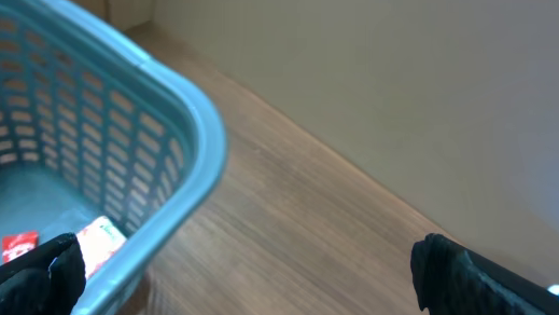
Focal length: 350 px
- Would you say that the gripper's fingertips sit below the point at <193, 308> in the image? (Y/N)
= N.
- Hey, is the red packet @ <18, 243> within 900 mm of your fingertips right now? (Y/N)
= Y.
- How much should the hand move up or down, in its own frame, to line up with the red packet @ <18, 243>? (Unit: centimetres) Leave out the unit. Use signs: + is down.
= 20.7
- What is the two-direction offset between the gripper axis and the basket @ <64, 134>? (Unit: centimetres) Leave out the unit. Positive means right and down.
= [-20.7, 10.0]
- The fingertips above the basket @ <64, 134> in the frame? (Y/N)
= N.
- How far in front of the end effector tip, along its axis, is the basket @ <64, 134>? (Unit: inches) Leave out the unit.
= 10.5
